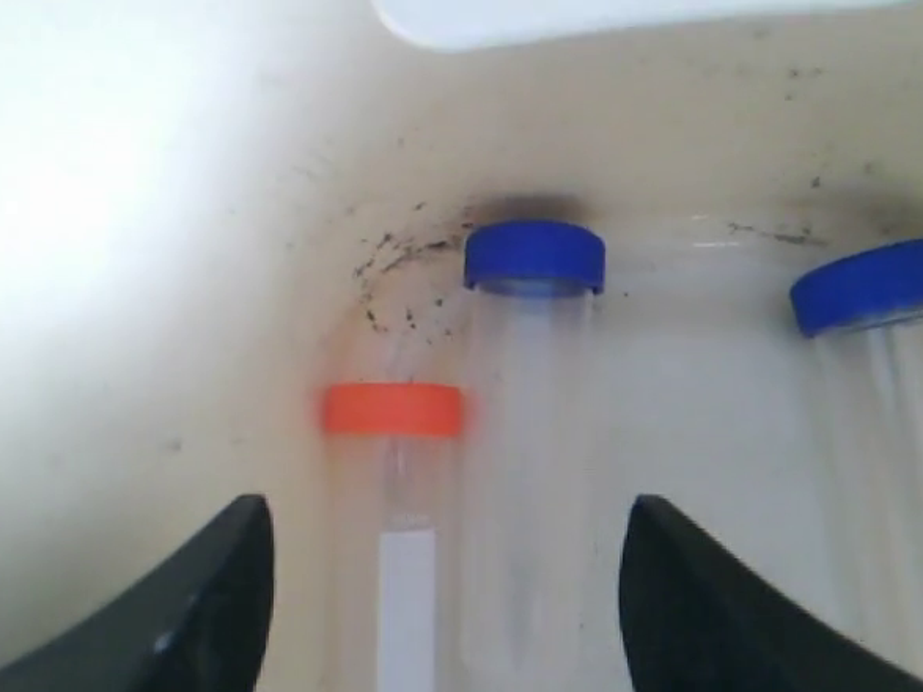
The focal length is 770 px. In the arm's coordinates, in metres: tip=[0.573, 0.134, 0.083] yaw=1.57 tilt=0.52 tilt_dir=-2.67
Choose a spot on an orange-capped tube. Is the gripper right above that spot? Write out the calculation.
Orange-capped tube: at (386, 480)
Spot straight below the gripper: (525, 505)
Gap right in the image ≈ -0.037 m
Gap up in the image ≈ 0.005 m
Image right, in the arm's axes = (cos(yaw), sin(yaw)) = (cos(1.57), sin(1.57)) = (0.001, 1.000)
Image up, in the arm's axes = (-sin(yaw), cos(yaw)) = (-1.000, 0.001)
Move = gap right * image right + gap up * image up = -0.037 * (0.001, 1.000) + 0.005 * (-1.000, 0.001) = (-0.005, -0.037) m
New position = tip + move = (0.573, 0.134) + (-0.005, -0.037) = (0.568, 0.097) m
Length of the move = sqrt((-0.005)^2 + (-0.037)^2) = 0.037 m
Lined up (within 0.02 m)? 0.037 >= 0.02, so no
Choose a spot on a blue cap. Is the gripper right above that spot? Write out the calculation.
Blue cap: at (886, 282)
Spot straight below the gripper: (525, 505)
Gap right in the image ≈ 0.081 m
Gap up in the image ≈ 0.053 m
Image right, in the arm's axes = (cos(yaw), sin(yaw)) = (cos(1.57), sin(1.57)) = (0.001, 1.000)
Image up, in the arm's axes = (-sin(yaw), cos(yaw)) = (-1.000, 0.001)
Move = gap right * image right + gap up * image up = 0.081 * (0.001, 1.000) + 0.053 * (-1.000, 0.001) = (-0.053, 0.081) m
New position = tip + move = (0.573, 0.134) + (-0.053, 0.081) = (0.520, 0.215) m
Length of the move = sqrt((-0.053)^2 + 0.081^2) = 0.097 m
Lined up (within 0.02 m)? 0.097 >= 0.02, so no
